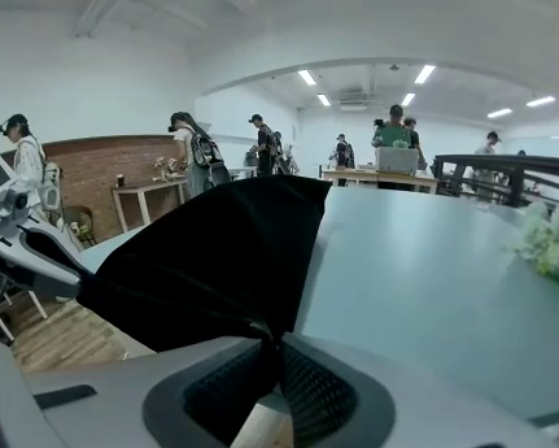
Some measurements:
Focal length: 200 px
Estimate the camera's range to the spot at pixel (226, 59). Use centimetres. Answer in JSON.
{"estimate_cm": 247.6}

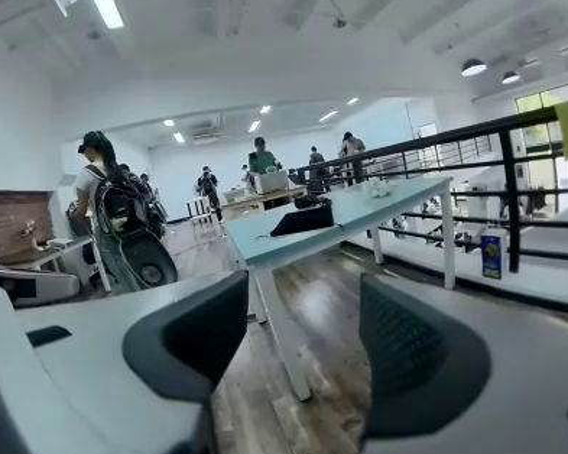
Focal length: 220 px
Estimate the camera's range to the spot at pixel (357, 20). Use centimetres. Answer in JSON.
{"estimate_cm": 276.3}

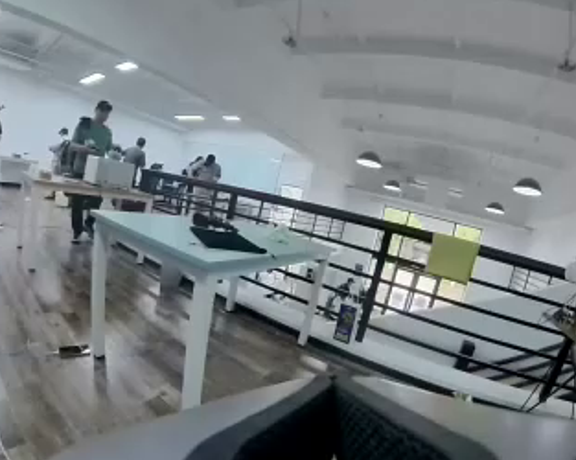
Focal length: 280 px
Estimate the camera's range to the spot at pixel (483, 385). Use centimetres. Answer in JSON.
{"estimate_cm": 144.6}

